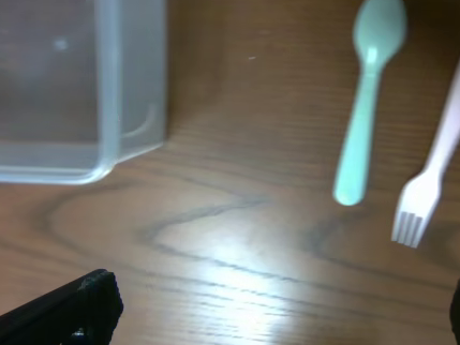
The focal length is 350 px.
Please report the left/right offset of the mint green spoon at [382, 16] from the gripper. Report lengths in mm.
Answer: 70 mm to the right
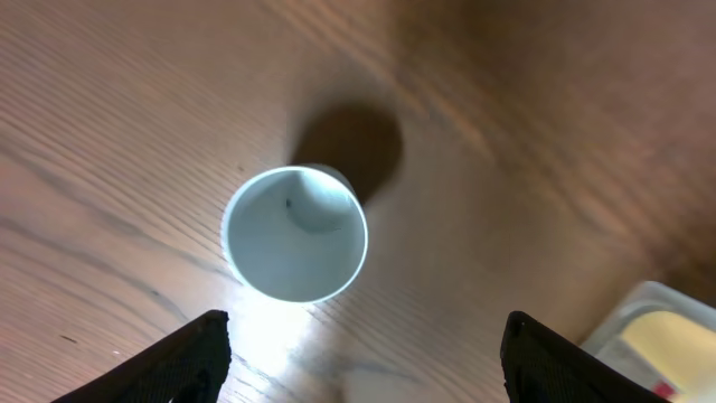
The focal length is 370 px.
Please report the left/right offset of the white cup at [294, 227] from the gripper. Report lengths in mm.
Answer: 48 mm to the left
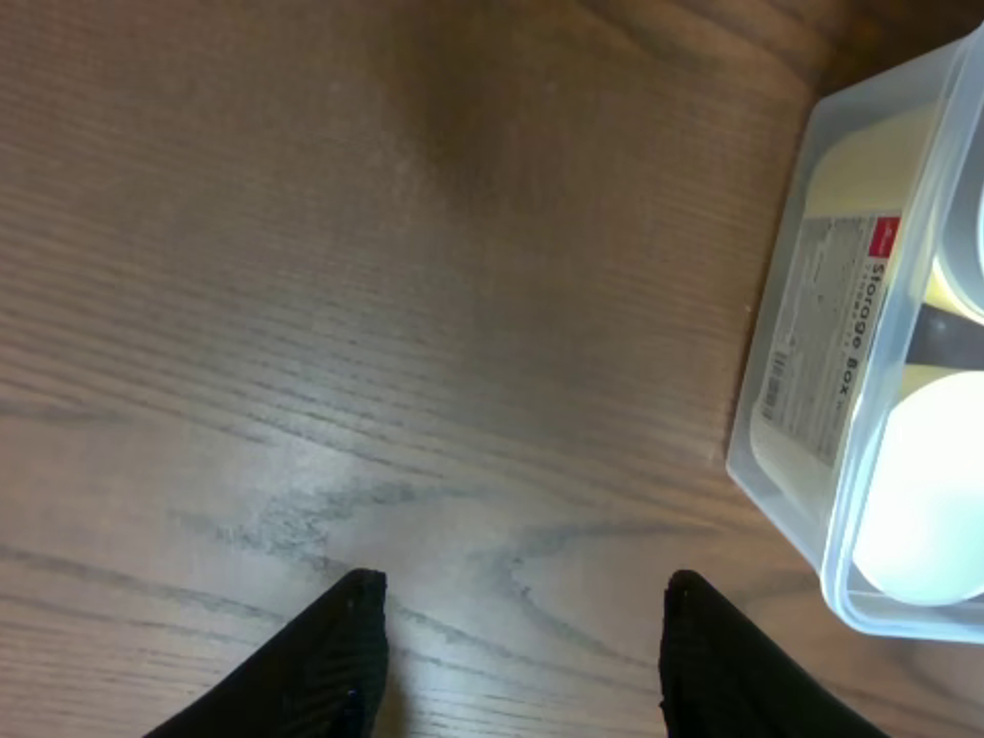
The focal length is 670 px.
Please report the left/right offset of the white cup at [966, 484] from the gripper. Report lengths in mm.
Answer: 143 mm to the right
